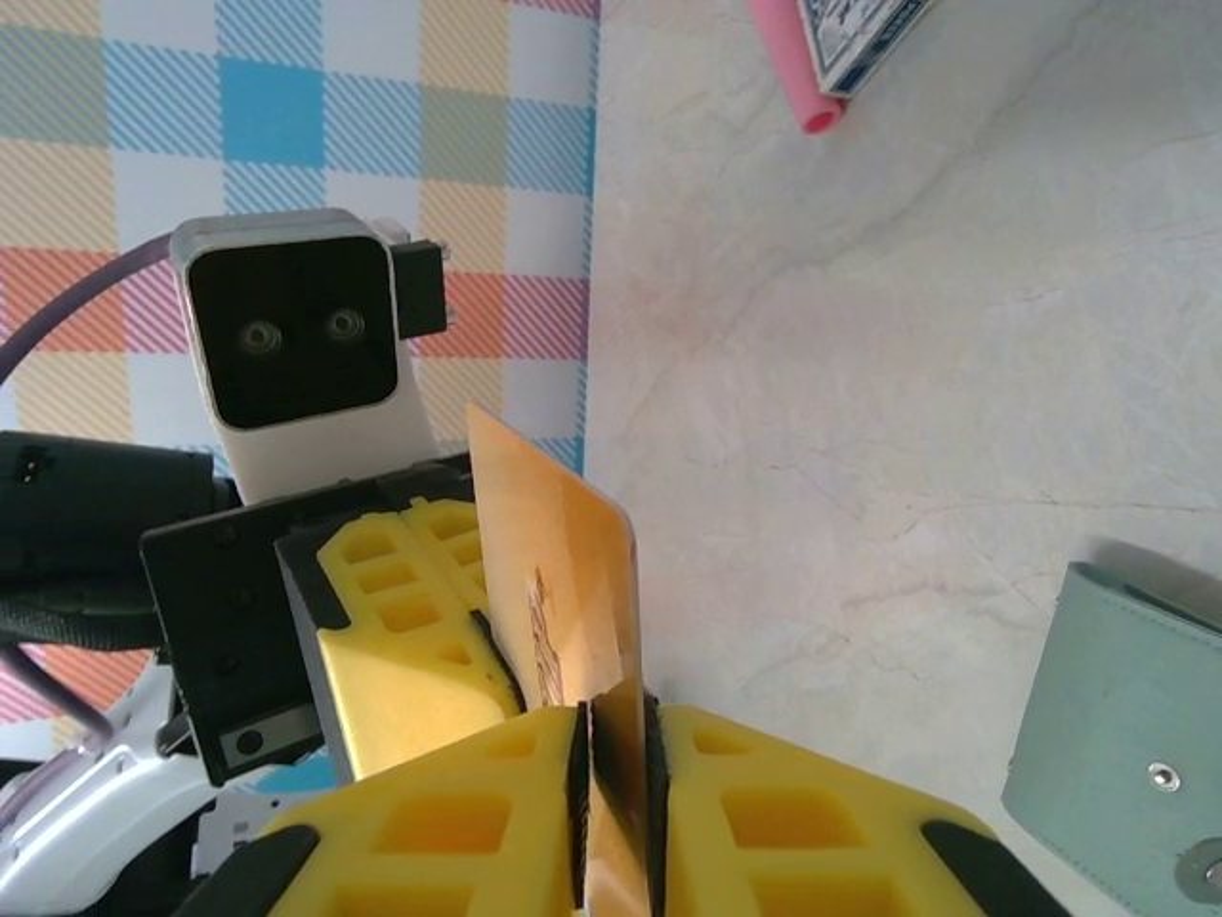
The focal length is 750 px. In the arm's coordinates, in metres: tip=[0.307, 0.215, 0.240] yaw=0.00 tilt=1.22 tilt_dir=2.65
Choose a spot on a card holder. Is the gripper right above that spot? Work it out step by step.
Card holder: pixel (1114, 782)
Where the gripper would land: (614, 744)
Gap right in the picture ≈ -0.085 m (as if seen from straight overhead; perspective puts the point's pixel right of the landing spot)
Gap up in the picture ≈ -0.076 m
Picture right, in the arm's axes = (cos(yaw), sin(yaw)) = (cos(0.00), sin(0.00)) = (1.000, 0.000)
Picture up, in the arm's axes = (-sin(yaw), cos(yaw)) = (0.000, 1.000)
Move = gap right * picture right + gap up * picture up = -0.085 * (1.000, 0.000) + (-0.076) * (0.000, 1.000) = (-0.085, -0.076) m
New position = tip + move = (0.307, 0.215) + (-0.085, -0.076) = (0.222, 0.139) m
Length of the move = sqrt((-0.085)^2 + (-0.076)^2) = 0.114 m
Lined up (within 0.02 m)? 0.114 >= 0.02, so no
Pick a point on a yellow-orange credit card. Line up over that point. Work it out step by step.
Yellow-orange credit card: pixel (558, 543)
Where the gripper would land: (614, 744)
Gap right in the picture ≈ -0.001 m
Gap up in the picture ≈ 0.025 m
Picture right, in the arm's axes = (cos(yaw), sin(yaw)) = (cos(0.00), sin(0.00)) = (1.000, 0.000)
Picture up, in the arm's axes = (-sin(yaw), cos(yaw)) = (0.000, 1.000)
Move = gap right * picture right + gap up * picture up = -0.001 * (1.000, 0.000) + 0.025 * (0.000, 1.000) = (-0.001, 0.025) m
New position = tip + move = (0.307, 0.215) + (-0.001, 0.025) = (0.306, 0.240) m
Length of the move = sqrt((-0.001)^2 + 0.025^2) = 0.025 m
Lined up before moving (within 0.02 m)? 0.025 >= 0.02, so no
